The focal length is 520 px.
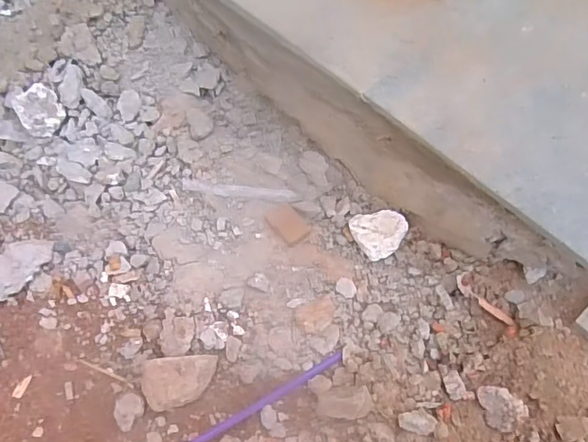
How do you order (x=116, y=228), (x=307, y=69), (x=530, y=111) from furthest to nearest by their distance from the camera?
1. (x=116, y=228)
2. (x=307, y=69)
3. (x=530, y=111)

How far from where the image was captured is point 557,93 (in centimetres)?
54.2

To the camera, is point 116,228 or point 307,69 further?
point 116,228

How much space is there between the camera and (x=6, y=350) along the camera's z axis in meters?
0.595

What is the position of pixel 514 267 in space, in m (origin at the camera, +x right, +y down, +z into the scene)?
(0.235, 0.049, 0.553)

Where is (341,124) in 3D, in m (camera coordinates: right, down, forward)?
(0.057, -0.115, 0.616)

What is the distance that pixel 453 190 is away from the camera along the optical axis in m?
0.537

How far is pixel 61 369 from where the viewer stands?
58.7 centimetres

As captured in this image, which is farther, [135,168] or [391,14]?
[135,168]

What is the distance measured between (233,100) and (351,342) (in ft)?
1.235

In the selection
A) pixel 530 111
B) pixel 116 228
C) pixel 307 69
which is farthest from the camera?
pixel 116 228

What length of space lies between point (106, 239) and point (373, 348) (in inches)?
14.03

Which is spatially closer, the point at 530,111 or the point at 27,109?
the point at 530,111

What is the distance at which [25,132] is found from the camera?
2.362 feet

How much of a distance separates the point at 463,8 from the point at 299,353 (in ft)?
1.416

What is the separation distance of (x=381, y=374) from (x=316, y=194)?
9.58 inches

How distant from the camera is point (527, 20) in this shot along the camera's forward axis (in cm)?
58.1

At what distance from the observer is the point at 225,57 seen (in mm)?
734

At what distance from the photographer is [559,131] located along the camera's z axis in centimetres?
52.0

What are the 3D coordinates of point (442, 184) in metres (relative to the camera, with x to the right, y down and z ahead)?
(0.155, -0.038, 0.542)

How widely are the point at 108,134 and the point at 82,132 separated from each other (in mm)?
37

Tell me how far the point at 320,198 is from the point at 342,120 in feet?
0.368

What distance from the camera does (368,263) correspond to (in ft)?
2.063
